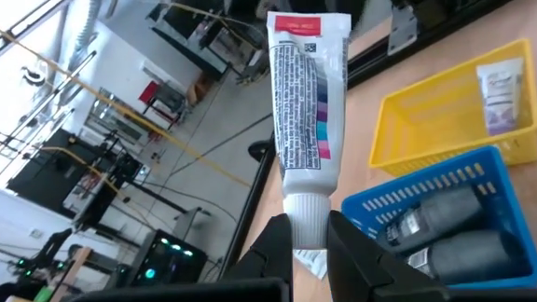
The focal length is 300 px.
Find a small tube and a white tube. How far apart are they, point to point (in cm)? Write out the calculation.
Small tube: at (500, 89), depth ≈ 28.2 cm
White tube: at (302, 112), depth ≈ 11.3 cm
Gap across the image ≈ 20.7 cm
Depth gap = 28.2 - 11.3 = 16.9 cm
Total distance = √(gap across the image² + depth gap²) = √(20.7² + 16.9²) = 26.7 cm
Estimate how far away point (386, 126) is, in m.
0.36
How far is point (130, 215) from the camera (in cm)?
353.3
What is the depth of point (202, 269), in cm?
252.0
